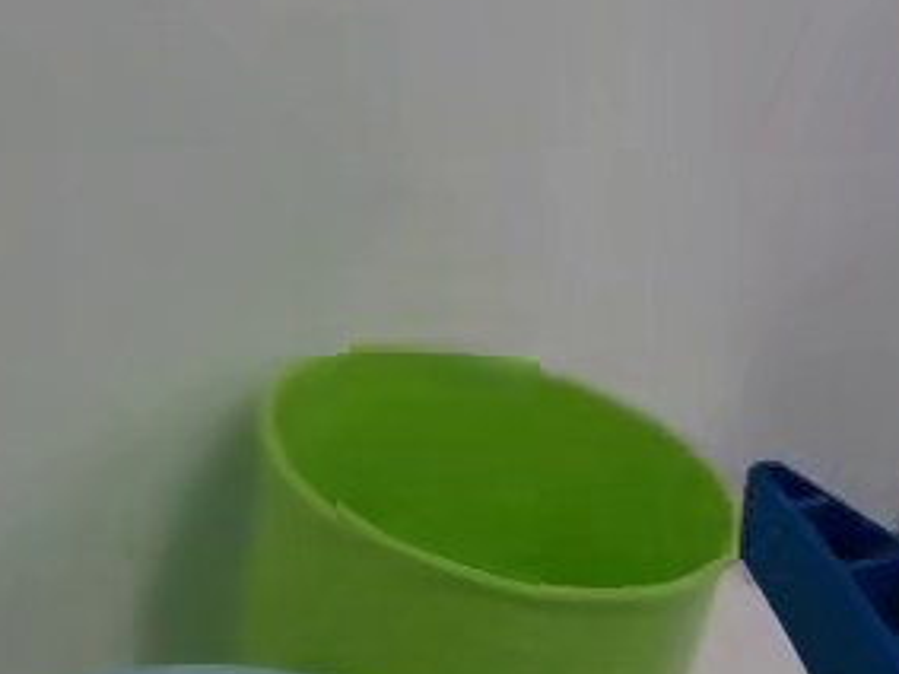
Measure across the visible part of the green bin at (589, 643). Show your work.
Real size ≈ 14.9 cm
Opposite edges: (265, 448), (688, 660)
Size in the image = √((688 − 265)² + (660 − 448)²) = 473 px
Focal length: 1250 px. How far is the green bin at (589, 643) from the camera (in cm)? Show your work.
Depth = focal length × real size ÷ size in the image = 1250 × 14.9 ÷ 473 = 39.4 cm
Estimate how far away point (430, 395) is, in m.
0.505
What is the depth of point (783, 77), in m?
0.686
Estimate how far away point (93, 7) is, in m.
0.353
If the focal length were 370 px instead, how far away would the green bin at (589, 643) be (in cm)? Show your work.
Depth = focal length × real size ÷ size in the image = 370 × 14.9 ÷ 473 = 11.7 cm
